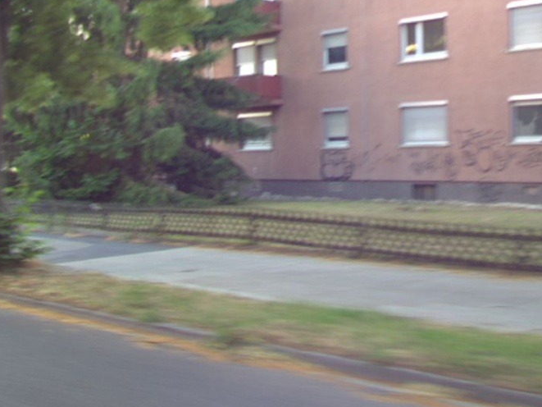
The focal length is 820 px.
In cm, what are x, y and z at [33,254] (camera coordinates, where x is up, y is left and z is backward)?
(-67, 320, -1155)

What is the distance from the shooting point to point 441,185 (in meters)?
25.9

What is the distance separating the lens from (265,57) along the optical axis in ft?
104

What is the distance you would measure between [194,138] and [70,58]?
520 inches

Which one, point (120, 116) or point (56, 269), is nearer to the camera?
point (56, 269)

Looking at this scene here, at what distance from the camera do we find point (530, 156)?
23536 millimetres

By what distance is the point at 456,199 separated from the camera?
83.9 ft

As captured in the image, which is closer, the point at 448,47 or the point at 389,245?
the point at 389,245

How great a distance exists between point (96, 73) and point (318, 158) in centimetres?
1752

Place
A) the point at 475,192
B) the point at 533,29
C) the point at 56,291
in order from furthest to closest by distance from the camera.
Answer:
the point at 475,192
the point at 533,29
the point at 56,291

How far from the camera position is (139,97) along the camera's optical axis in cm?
2343

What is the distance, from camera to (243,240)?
13750mm

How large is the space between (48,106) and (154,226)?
15.9ft

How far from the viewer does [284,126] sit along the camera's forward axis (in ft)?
102

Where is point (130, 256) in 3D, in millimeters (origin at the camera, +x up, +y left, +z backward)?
(-829, 2241, -13634)

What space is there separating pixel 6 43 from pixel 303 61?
62.2 ft

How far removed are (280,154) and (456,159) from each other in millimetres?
7958

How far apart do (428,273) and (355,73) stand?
18.7m

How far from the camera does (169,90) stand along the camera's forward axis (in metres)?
25.9

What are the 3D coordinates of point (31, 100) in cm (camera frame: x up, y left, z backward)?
(167, 394, -1394)

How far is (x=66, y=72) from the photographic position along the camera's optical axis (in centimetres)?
1287

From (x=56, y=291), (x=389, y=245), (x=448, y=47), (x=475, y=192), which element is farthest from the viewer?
(x=448, y=47)
